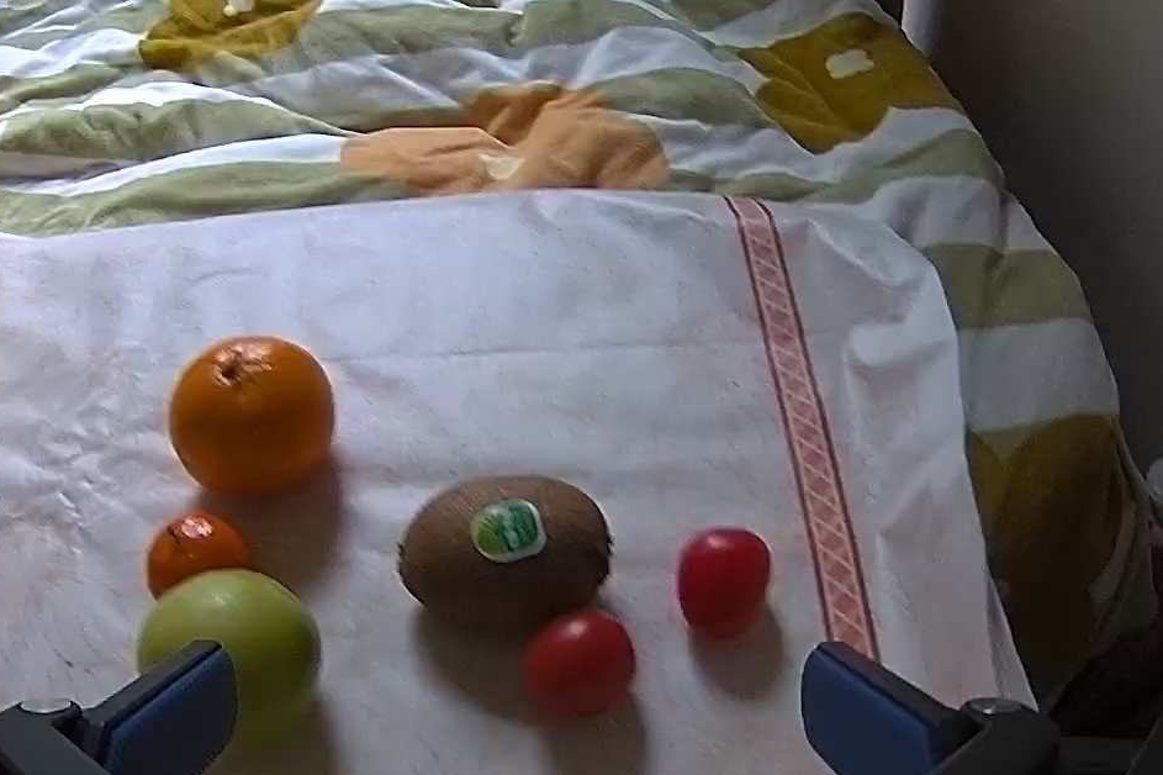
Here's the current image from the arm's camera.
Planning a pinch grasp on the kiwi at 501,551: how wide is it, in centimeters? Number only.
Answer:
4.6
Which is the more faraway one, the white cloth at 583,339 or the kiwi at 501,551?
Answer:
white cloth
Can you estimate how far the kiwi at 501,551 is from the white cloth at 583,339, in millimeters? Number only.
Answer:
134
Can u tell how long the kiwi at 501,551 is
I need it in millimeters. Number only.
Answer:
65
